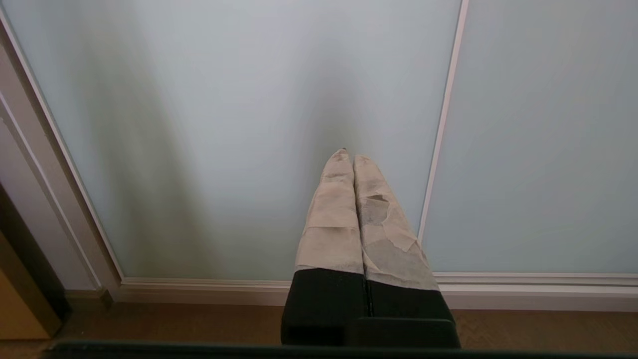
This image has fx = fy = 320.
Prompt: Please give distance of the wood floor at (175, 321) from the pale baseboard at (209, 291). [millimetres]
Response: about 121 millimetres

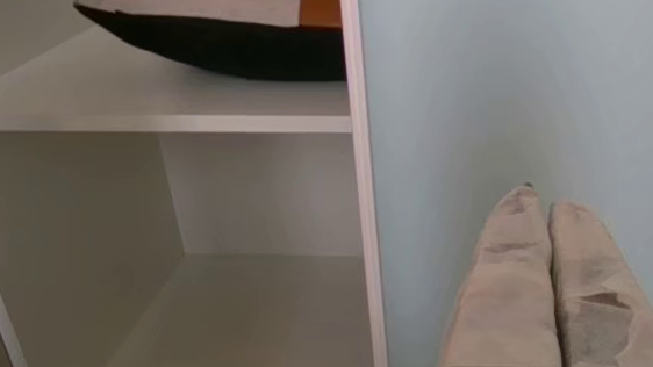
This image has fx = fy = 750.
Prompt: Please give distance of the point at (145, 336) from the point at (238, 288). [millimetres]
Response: about 166 millimetres

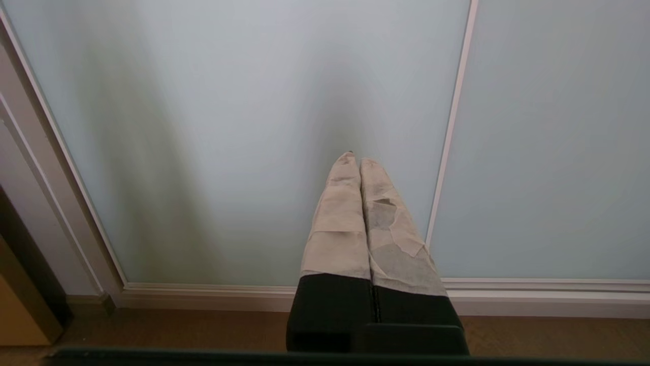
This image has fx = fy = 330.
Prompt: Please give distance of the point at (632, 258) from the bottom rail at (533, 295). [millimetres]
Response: about 269 millimetres

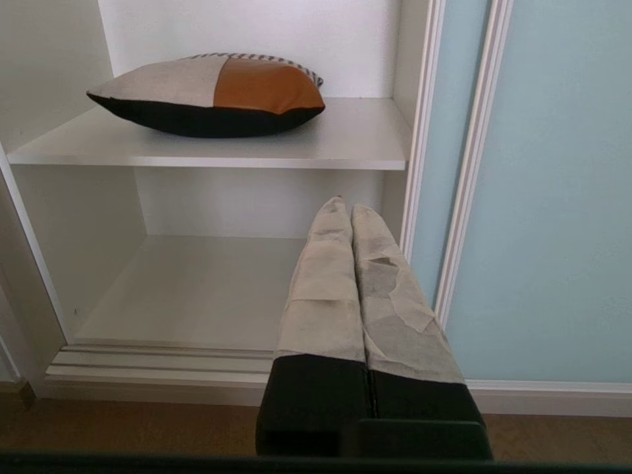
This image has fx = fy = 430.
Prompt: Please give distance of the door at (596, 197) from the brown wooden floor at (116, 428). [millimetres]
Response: about 1011 millimetres

